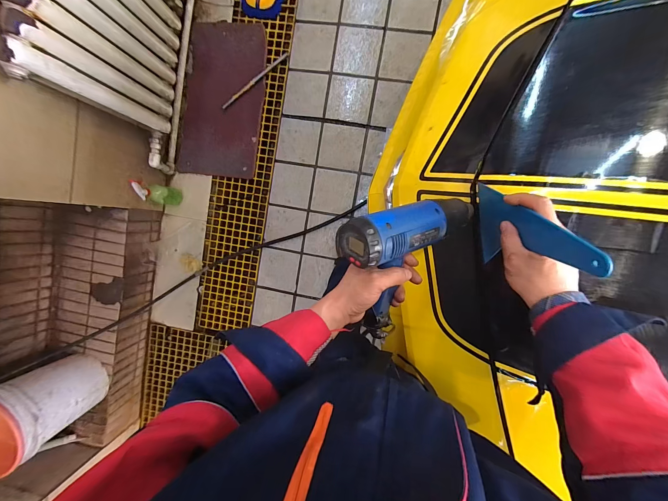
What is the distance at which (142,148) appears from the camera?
4.242 ft

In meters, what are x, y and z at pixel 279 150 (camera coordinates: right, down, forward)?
(-0.269, -0.495, 1.411)

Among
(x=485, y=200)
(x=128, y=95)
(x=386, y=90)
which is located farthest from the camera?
(x=386, y=90)

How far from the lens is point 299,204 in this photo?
142.2cm

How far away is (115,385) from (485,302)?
186.8cm

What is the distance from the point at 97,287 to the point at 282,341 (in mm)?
1465

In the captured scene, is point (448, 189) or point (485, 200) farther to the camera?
point (448, 189)

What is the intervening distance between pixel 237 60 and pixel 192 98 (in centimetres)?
28.9

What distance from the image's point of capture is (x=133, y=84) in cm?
106.6

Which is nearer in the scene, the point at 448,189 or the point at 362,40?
the point at 448,189

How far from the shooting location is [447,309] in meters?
0.582

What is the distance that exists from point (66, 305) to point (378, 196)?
1722 mm

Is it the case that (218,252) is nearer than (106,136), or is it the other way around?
(106,136)

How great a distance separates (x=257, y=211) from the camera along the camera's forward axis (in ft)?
4.753

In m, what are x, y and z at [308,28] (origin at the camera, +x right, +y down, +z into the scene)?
(-0.118, -1.045, 1.348)

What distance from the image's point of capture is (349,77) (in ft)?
4.420

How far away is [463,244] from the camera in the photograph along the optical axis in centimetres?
54.1

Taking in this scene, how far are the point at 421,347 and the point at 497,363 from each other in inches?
5.98

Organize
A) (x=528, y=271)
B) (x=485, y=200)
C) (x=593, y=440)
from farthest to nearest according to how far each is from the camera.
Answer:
(x=485, y=200), (x=528, y=271), (x=593, y=440)

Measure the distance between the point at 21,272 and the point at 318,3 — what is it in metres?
1.863

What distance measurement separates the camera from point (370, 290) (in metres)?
0.397

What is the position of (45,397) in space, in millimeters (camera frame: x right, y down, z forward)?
(-1203, 612, 1179)

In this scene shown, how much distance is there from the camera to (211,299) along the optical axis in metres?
1.553
